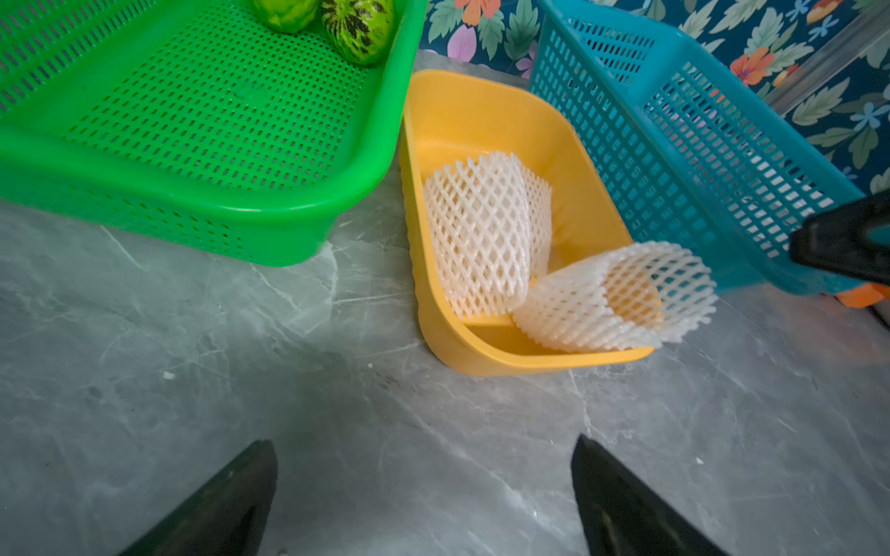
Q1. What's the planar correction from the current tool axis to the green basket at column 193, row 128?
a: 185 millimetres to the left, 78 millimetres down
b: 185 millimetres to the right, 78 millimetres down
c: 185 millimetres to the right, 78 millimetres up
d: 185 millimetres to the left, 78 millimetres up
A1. d

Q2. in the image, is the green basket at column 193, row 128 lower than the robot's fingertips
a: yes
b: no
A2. b

